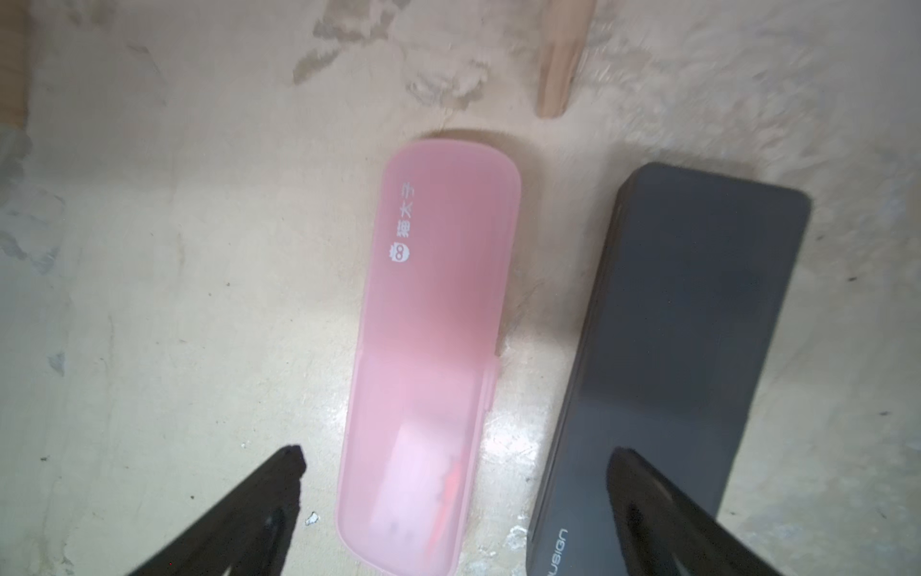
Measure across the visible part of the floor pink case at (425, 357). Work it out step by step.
Physical size ≈ 8.0 cm
Opposite edges: (357, 348), (497, 368)
Apparent size = sqrt((497 - 357)^2 + (368 - 348)^2) = 141 px
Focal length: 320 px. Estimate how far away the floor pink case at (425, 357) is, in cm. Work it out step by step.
Depth = focal length * physical size / apparent size = 320 * 8.0 / 141 = 18.2 cm
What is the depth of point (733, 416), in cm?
13.8
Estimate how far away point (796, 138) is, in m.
0.153
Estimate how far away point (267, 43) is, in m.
0.203
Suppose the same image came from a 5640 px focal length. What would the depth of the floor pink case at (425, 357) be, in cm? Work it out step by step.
Depth = focal length * physical size / apparent size = 5640 * 8.0 / 141 = 320.0 cm
